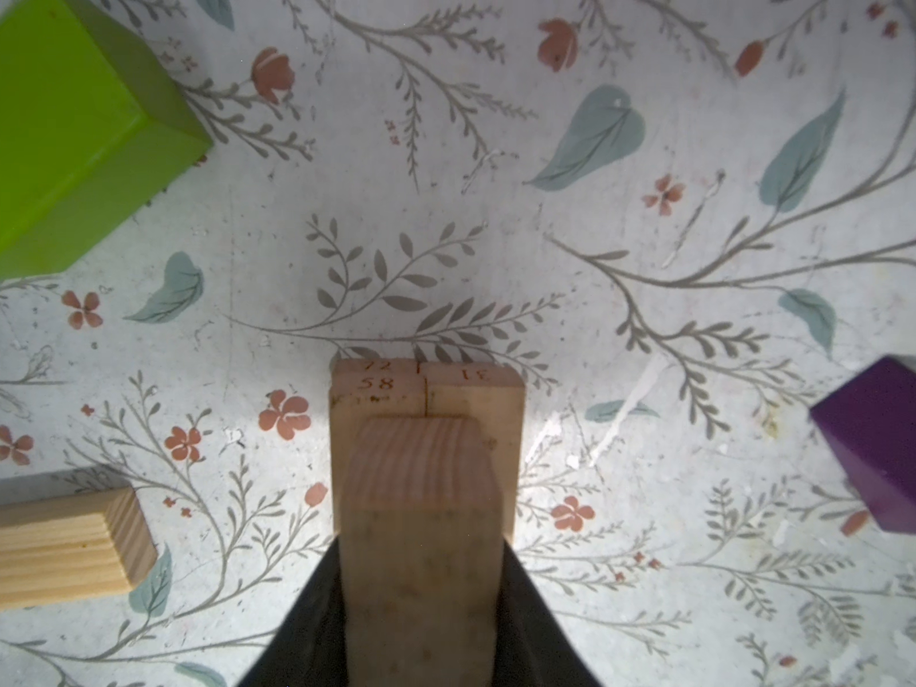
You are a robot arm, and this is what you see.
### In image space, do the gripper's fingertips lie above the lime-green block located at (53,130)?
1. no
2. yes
1.

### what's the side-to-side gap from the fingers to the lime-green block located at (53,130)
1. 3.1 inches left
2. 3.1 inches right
1.

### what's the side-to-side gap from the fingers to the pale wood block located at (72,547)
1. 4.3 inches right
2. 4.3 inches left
2.

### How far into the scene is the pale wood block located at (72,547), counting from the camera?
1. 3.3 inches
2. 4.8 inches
2.

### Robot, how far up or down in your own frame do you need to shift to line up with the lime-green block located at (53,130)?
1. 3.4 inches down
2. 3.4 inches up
2.

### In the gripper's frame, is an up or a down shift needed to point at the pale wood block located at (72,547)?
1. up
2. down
2.

